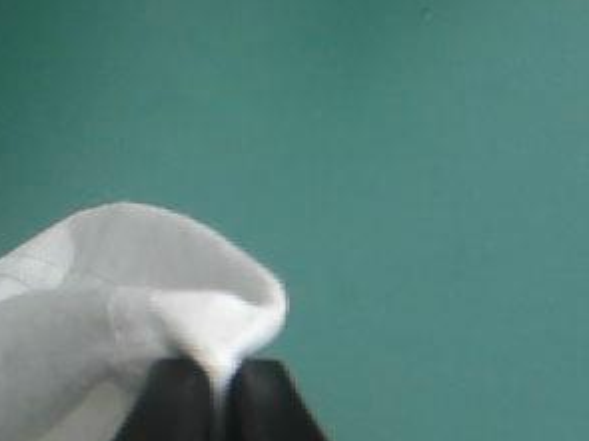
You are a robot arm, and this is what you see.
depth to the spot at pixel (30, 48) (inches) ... 17.0
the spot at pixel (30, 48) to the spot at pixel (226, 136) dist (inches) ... 3.8
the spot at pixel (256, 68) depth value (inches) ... 17.9
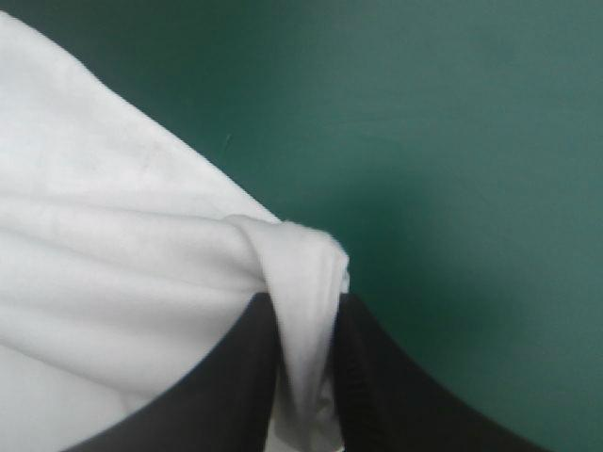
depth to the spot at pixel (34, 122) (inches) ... 7.0
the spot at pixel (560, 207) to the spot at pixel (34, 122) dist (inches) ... 7.5
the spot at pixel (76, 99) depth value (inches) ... 7.1
